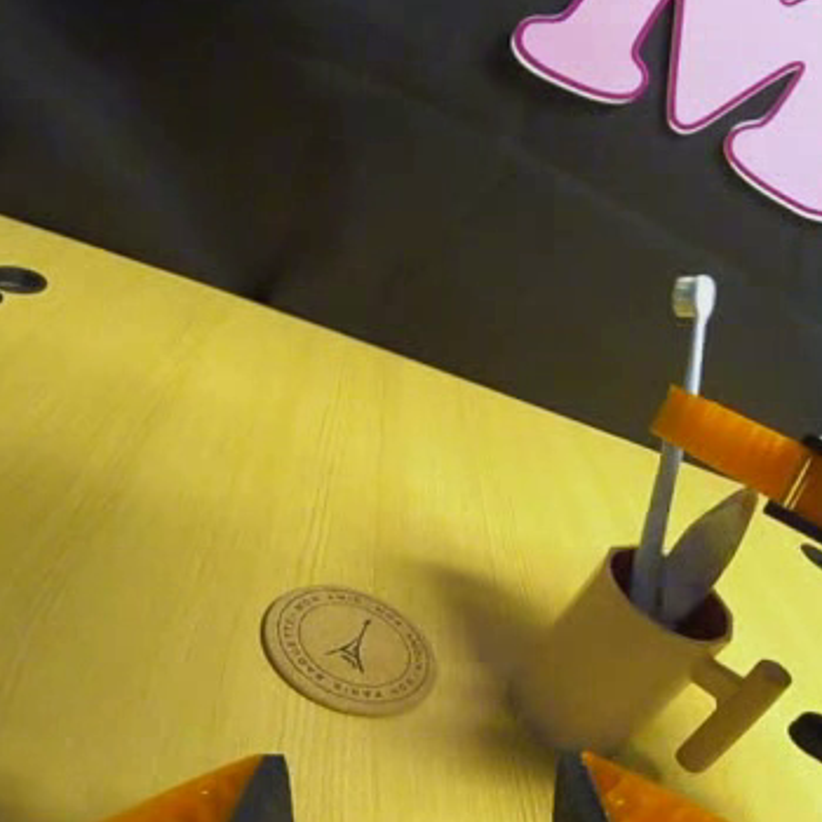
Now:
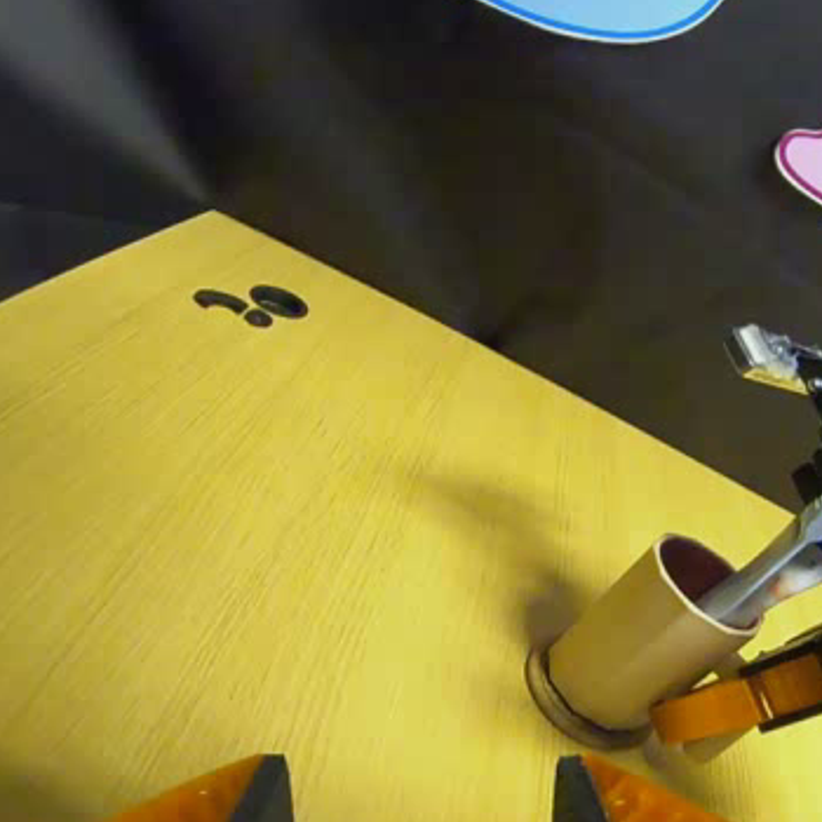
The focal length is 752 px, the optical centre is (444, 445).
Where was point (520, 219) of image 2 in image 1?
[256, 159]
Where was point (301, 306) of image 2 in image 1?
[40, 282]
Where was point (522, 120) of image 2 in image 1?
[242, 55]
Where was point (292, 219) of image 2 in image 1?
[37, 199]
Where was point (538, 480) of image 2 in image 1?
[302, 433]
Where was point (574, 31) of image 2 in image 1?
out of view
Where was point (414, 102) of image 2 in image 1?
[132, 55]
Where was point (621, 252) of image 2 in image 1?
[367, 177]
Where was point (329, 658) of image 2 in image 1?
[21, 629]
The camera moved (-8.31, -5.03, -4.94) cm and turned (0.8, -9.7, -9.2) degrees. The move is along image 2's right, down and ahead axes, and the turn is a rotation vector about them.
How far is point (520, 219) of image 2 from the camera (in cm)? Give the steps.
Same point in image 1: (256, 159)
Lens distortion: too large to triangulate
Depth by eye ~ 66.3 cm
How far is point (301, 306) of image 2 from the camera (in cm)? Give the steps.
Same point in image 1: (40, 282)
Lens distortion: too large to triangulate
Depth by eye ~ 64.2 cm
